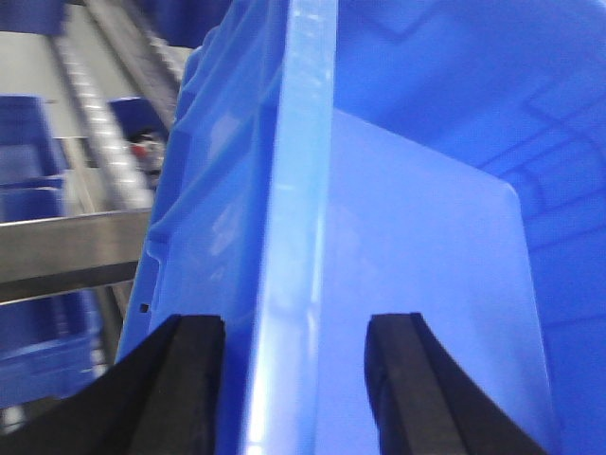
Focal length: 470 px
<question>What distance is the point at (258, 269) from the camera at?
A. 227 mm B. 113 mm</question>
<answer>B</answer>
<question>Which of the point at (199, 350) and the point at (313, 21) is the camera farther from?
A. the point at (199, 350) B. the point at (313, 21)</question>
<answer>B</answer>
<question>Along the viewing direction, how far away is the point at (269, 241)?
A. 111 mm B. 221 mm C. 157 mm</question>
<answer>A</answer>
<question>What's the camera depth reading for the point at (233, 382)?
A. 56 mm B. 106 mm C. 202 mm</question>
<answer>B</answer>
